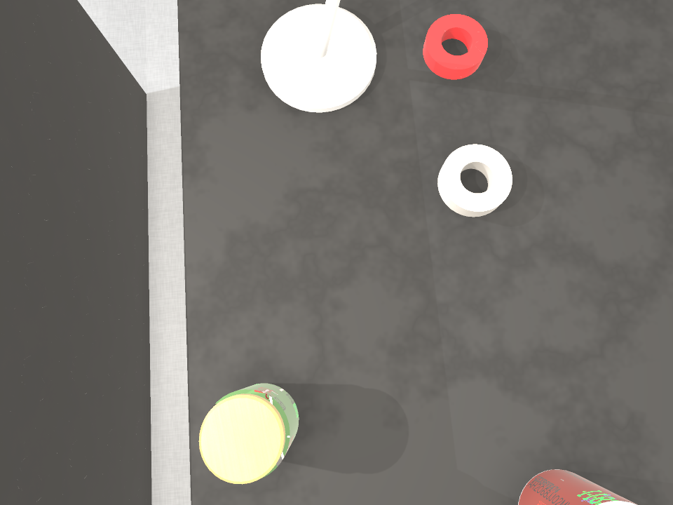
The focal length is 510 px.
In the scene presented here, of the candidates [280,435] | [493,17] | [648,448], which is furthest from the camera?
[493,17]

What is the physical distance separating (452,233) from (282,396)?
0.736 ft

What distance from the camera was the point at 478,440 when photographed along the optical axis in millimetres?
465

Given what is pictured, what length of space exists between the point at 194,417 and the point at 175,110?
1.08 metres

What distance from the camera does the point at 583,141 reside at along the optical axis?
0.52 metres

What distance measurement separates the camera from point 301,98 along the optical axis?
0.51 meters

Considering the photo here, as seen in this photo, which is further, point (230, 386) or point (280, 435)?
point (230, 386)

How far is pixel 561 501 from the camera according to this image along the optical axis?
0.39 meters

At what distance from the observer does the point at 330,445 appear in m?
0.47

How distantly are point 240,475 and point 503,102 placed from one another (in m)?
0.43

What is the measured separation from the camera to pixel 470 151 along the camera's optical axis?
0.50 meters

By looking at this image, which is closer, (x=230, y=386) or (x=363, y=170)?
(x=230, y=386)

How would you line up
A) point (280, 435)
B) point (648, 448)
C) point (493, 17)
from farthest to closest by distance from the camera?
point (493, 17)
point (648, 448)
point (280, 435)

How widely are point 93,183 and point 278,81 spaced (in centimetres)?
65.5

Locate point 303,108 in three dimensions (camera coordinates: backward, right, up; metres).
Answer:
(-0.518, -0.033, 0.145)

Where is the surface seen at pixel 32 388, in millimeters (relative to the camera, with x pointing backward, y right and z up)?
(-758, -449, -201)

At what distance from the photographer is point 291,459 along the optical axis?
46.2 cm

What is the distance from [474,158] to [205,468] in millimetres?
382

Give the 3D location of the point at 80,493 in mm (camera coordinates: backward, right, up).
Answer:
(-868, -433, -407)

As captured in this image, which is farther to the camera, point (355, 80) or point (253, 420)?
point (355, 80)

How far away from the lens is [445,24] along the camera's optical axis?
527 mm

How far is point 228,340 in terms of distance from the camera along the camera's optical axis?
483 millimetres

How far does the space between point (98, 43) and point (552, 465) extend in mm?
1140
